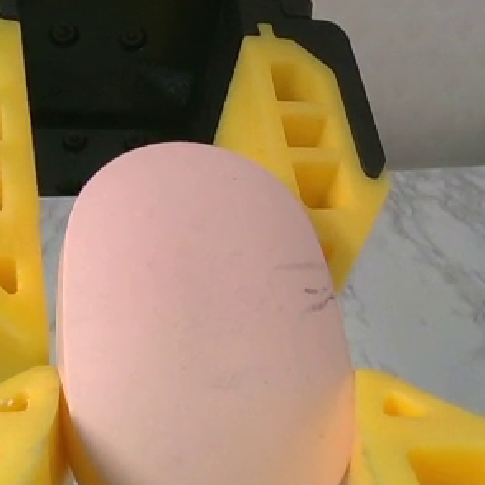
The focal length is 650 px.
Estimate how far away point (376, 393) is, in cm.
8.2
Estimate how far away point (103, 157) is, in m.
0.16
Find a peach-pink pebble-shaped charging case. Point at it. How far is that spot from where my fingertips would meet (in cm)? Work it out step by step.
Where the fingertips would meet: at (204, 405), depth ≈ 9.3 cm
Peach-pink pebble-shaped charging case: at (207, 367), depth ≈ 8.4 cm
Ahead = object depth − fingertip depth = 8.4 − 9.3 = -0.9 cm
Right of the fingertips ≈ 0.0 cm
Down from the fingertips ≈ -0.9 cm
Total distance = √(ahead² + right² + down²) = √((-0.9)² + 0.0² + (-0.9)²) = 1.3 cm
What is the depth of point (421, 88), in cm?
81.2
